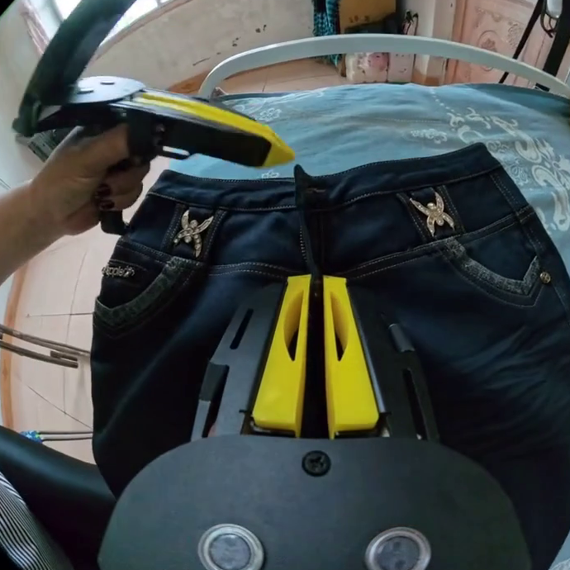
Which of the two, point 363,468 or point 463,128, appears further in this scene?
point 463,128

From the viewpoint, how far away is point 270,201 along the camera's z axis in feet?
0.810

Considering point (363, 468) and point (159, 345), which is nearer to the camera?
point (363, 468)

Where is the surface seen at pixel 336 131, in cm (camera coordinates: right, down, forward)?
(7.2, -23.4, 30.1)

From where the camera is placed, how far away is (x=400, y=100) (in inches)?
11.90

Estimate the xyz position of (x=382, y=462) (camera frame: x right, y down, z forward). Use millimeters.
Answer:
(22, 42, 42)

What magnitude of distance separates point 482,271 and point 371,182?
0.152 metres

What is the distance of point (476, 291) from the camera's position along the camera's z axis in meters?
0.171

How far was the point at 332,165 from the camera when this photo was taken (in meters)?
0.278

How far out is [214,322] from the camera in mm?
215

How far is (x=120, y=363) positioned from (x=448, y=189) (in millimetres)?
423

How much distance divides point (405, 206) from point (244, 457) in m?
0.247

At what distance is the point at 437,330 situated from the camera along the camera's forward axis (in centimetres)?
17.1

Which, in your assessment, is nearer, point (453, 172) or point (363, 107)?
point (453, 172)

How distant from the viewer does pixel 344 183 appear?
23.5 cm

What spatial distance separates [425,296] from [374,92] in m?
0.400

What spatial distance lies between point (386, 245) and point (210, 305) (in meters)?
0.181

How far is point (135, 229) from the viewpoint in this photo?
0.895 ft

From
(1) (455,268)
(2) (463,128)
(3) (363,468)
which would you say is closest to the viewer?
(3) (363,468)

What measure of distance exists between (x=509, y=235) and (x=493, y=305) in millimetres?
92

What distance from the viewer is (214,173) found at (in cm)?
31.1

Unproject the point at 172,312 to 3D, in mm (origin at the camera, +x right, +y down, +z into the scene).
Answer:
(-120, 29, 230)

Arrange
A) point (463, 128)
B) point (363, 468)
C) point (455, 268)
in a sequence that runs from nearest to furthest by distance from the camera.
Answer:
point (363, 468) → point (455, 268) → point (463, 128)
